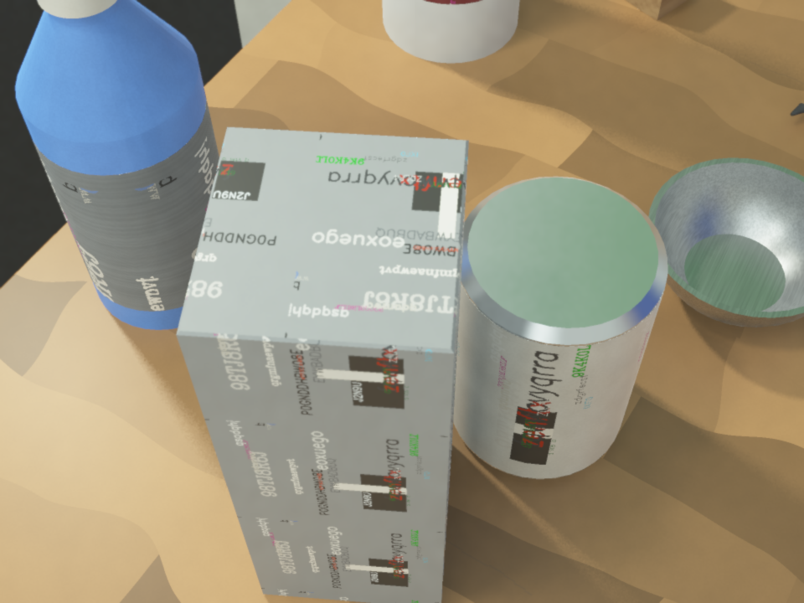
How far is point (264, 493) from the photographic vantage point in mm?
343

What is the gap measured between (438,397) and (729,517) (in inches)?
8.09

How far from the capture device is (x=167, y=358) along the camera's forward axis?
483mm

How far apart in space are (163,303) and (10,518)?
0.109m

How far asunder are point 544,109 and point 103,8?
0.265m

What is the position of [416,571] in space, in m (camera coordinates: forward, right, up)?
(0.387, 0.005, -0.096)

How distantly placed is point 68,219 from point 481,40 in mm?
248

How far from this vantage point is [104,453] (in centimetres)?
45.6

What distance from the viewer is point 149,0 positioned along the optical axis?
894 millimetres

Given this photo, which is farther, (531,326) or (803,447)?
(803,447)

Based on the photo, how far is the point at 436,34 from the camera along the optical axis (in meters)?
0.574

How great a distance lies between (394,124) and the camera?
56.3 cm

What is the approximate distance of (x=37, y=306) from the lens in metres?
0.500

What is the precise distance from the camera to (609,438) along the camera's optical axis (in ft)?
1.436

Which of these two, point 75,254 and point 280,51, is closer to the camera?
point 75,254

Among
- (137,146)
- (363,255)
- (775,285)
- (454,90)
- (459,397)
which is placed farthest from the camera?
(454,90)

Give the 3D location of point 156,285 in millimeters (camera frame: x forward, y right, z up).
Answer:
(464, -105, 7)
